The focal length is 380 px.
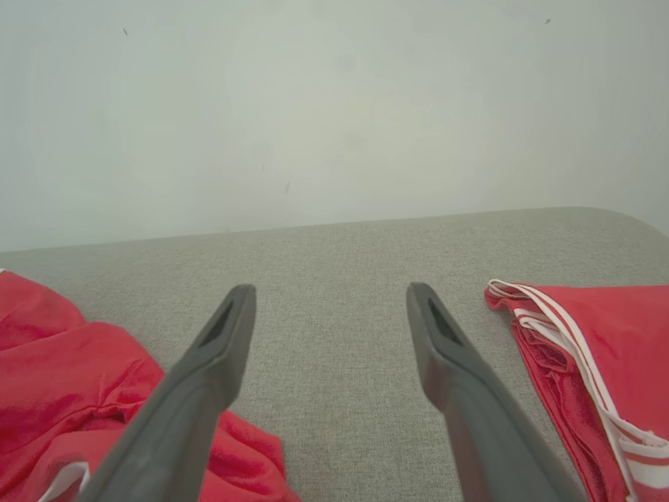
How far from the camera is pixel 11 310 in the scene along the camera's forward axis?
268 millimetres

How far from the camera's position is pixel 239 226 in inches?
24.65

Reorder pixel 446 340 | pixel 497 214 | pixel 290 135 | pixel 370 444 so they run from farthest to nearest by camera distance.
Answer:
pixel 290 135 → pixel 497 214 → pixel 370 444 → pixel 446 340

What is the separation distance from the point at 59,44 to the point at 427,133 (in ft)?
1.70

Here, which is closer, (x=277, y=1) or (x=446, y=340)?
(x=446, y=340)

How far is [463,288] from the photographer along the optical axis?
1.024ft

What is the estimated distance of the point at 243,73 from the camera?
0.51m

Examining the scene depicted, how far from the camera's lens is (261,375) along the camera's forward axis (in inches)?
10.01

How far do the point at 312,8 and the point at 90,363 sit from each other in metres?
0.46

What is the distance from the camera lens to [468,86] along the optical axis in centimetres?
50.2

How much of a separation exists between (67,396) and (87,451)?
0.05m

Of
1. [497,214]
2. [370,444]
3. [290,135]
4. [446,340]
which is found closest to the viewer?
[446,340]

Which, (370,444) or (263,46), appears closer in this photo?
(370,444)

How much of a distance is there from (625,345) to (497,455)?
199 mm

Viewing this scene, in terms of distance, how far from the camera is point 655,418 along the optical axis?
0.17 metres

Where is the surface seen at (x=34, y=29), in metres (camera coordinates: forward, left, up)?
(0.504, 0.405, 0.299)

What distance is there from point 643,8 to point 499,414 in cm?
60.8

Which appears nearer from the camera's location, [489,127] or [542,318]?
[542,318]

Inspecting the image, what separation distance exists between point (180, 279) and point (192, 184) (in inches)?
10.77

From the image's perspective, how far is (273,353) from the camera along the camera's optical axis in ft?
0.89

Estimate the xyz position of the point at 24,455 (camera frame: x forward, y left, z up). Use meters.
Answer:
(0.194, 0.162, -0.107)

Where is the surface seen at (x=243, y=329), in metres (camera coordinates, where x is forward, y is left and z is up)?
(0.093, 0.022, -0.019)

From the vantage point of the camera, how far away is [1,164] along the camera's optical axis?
1.976 feet
